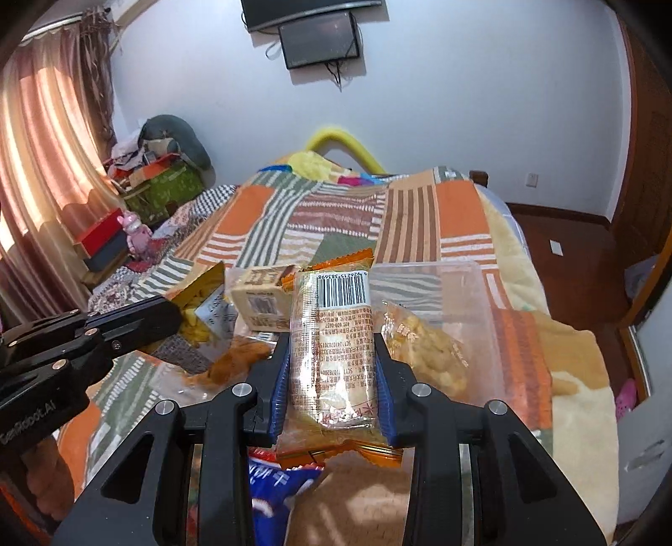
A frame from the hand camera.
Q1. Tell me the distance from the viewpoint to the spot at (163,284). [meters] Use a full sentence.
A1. The camera sees the spot at (163,284) at a depth of 0.535 meters.

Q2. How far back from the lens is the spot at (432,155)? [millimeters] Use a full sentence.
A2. The spot at (432,155) sits 1311 millimeters from the camera.

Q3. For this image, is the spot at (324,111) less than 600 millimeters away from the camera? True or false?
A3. False

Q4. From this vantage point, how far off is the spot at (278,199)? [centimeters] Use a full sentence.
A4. From the viewpoint of this photo, the spot at (278,199) is 65.7 centimeters away.

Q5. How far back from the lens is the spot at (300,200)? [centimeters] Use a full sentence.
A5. Relative to the camera, the spot at (300,200) sits at a depth of 61.3 centimeters.

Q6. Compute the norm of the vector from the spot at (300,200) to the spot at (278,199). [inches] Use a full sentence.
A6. Measured in 3D, the distance from the spot at (300,200) to the spot at (278,199) is 3.2 inches.

